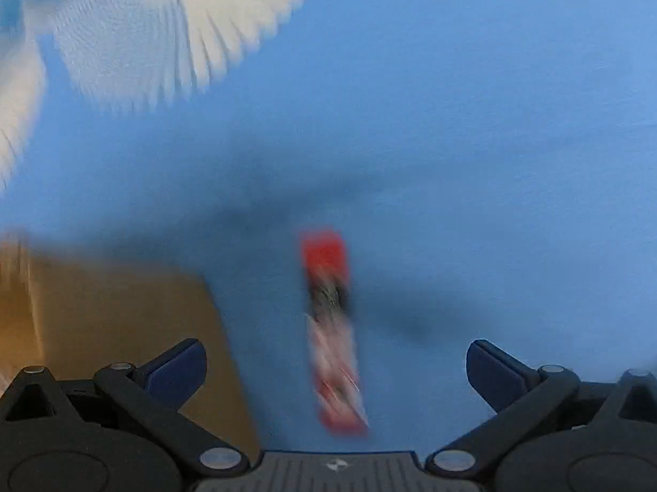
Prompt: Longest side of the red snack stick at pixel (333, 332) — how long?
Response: 4.3 inches

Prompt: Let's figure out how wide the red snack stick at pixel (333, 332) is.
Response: 0.9 inches

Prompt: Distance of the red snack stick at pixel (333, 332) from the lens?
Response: 7.8 inches

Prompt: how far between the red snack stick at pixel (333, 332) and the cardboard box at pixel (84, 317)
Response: 4.7 inches

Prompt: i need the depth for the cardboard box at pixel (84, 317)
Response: 4.8 inches

